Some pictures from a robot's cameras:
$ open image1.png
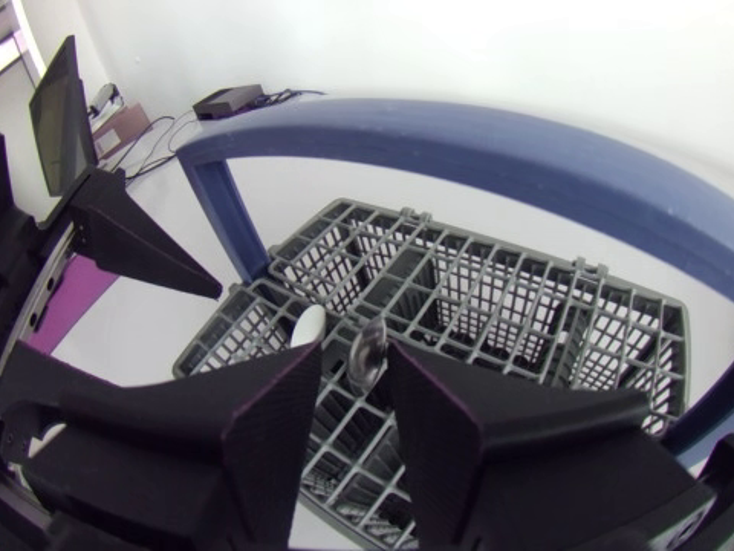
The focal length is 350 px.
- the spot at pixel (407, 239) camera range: 18.4 centimeters
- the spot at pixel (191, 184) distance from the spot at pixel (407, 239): 11.1 centimeters
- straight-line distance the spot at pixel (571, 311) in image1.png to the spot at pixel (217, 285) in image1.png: 16.5 centimeters
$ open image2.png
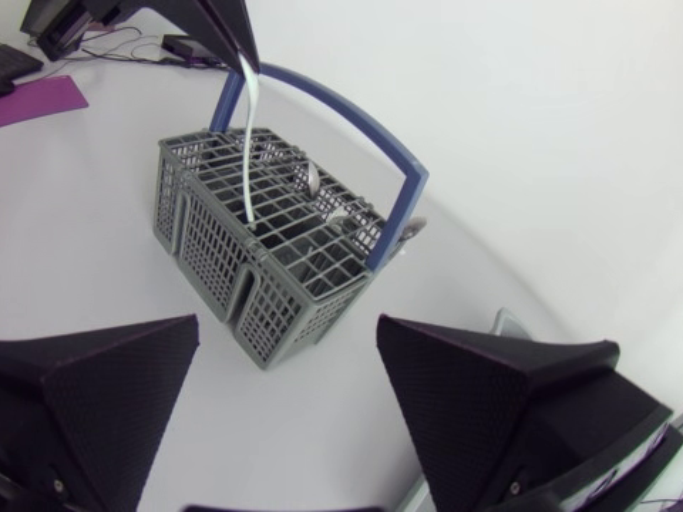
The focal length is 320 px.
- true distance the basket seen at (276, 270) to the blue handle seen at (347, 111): 12.3 centimeters
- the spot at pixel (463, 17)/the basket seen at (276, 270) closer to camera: The basket seen at (276, 270)
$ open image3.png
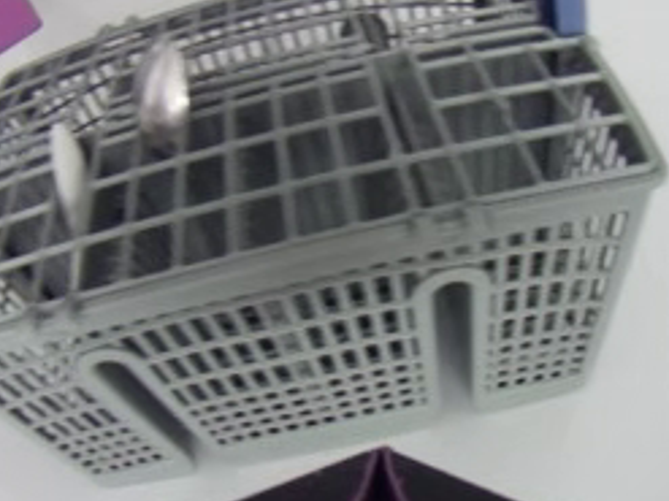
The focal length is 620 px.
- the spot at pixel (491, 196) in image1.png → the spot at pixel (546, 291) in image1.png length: 26.2 centimeters
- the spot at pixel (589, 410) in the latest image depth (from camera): 22.1 centimeters
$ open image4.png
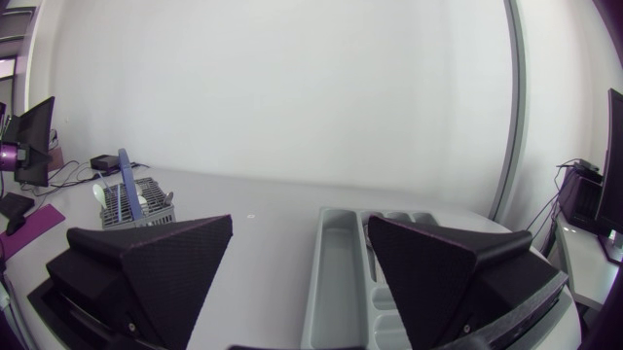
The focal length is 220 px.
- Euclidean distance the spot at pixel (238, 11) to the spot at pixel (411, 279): 92.1 centimeters
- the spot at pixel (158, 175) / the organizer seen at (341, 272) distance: 85.7 centimeters
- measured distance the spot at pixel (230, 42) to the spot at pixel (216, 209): 60.6 centimeters
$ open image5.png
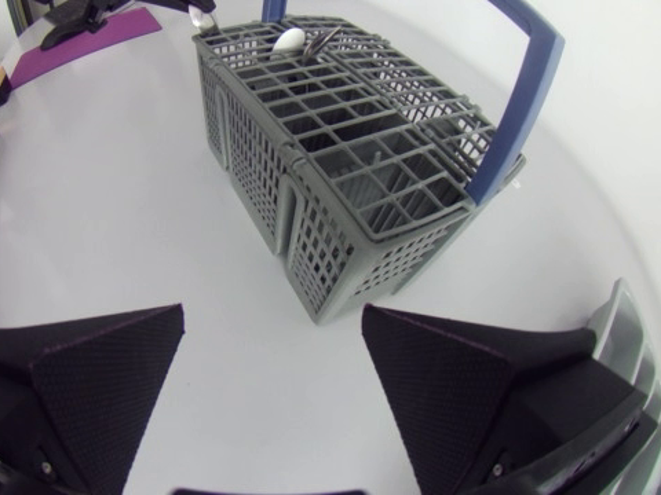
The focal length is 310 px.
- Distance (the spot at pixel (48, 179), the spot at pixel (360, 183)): 32.3 centimeters
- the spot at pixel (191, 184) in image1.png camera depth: 13.2 centimeters
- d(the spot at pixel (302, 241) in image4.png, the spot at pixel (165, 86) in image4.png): 86.6 centimeters
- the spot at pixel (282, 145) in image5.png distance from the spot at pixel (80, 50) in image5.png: 60.2 centimeters
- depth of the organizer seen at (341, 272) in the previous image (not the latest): 37.3 centimeters
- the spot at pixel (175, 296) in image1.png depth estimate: 38.2 centimeters
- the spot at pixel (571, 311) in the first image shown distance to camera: 13.9 centimeters
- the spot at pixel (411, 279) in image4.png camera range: 7.1 centimeters
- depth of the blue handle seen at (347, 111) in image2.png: 21.5 centimeters
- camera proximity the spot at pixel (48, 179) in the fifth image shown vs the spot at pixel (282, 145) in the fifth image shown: The spot at pixel (282, 145) in the fifth image shown
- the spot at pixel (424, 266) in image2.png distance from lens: 53.1 centimeters
